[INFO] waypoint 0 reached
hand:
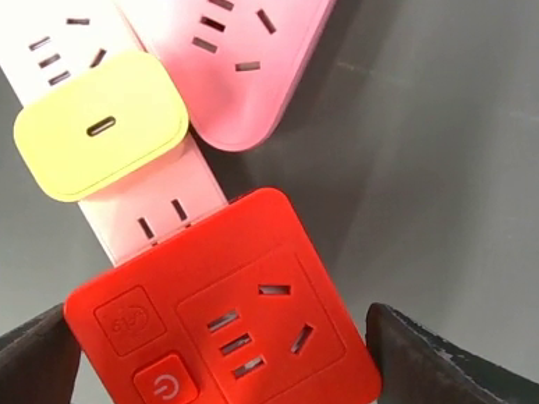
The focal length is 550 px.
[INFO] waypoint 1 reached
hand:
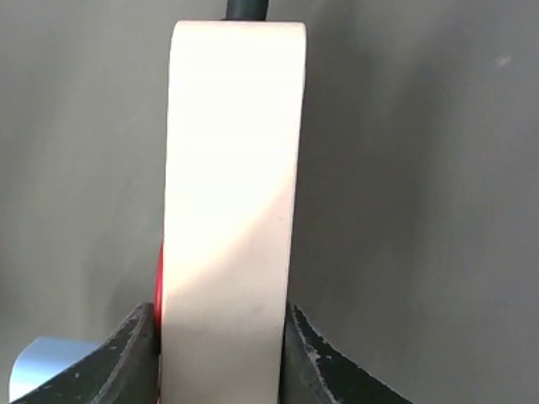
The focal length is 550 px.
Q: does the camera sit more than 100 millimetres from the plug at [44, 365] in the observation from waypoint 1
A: Yes
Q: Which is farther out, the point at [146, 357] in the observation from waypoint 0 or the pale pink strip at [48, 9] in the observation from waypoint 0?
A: The pale pink strip at [48, 9] in the observation from waypoint 0
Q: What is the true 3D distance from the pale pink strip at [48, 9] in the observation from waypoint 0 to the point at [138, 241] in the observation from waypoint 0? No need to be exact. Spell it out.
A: Eighty-four millimetres
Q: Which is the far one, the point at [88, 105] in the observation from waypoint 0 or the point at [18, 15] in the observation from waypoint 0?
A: The point at [18, 15] in the observation from waypoint 0
